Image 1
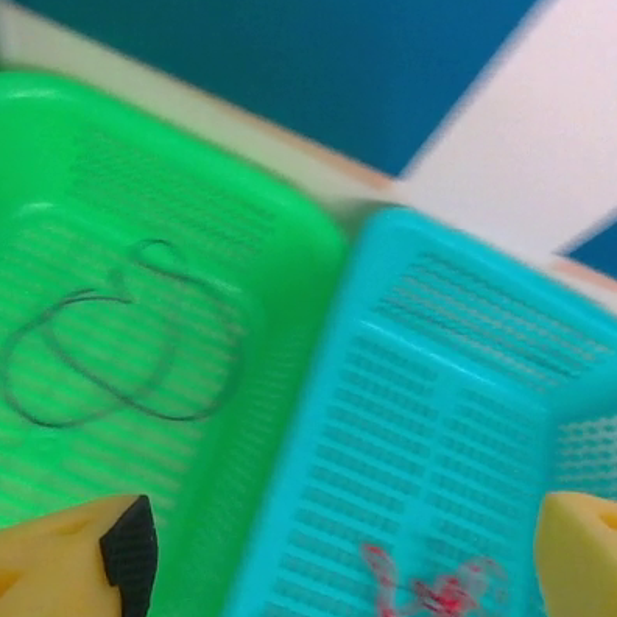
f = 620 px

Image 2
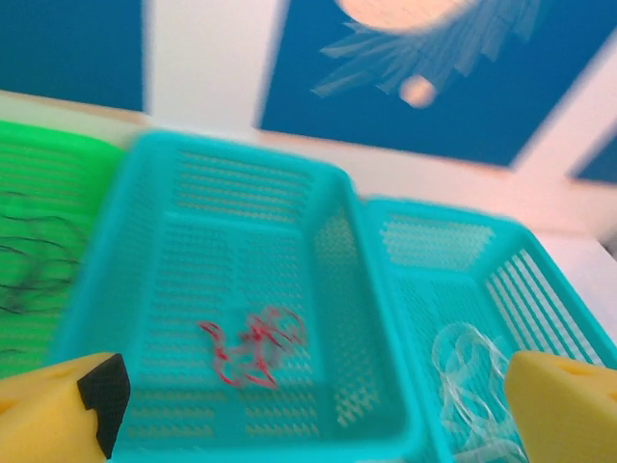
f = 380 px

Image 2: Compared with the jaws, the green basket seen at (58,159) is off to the left.
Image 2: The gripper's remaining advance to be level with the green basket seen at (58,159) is 334 mm.
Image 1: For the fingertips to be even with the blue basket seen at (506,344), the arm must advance 343 mm.
